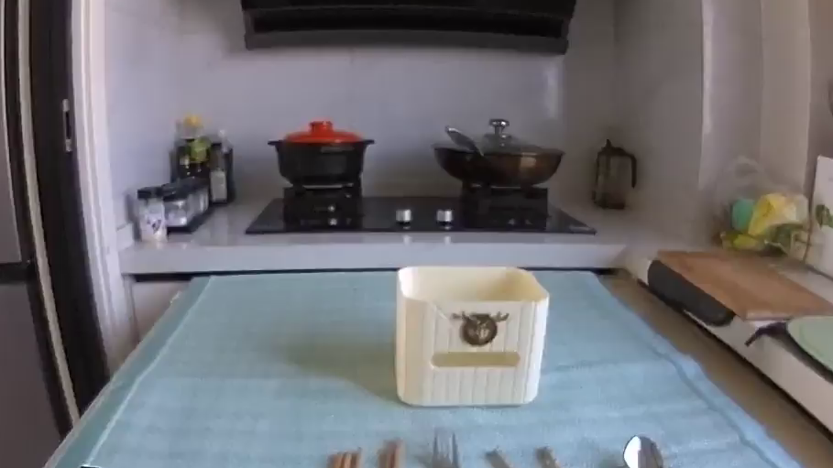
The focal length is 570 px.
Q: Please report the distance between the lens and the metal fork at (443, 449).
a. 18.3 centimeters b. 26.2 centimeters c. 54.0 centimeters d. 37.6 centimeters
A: c.
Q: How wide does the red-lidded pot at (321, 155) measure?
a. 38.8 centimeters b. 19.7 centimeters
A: b.
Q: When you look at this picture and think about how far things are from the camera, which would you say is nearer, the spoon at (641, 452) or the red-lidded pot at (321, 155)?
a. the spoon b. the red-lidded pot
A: a.
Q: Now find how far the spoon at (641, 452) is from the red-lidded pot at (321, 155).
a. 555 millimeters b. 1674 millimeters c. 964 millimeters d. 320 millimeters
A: c.
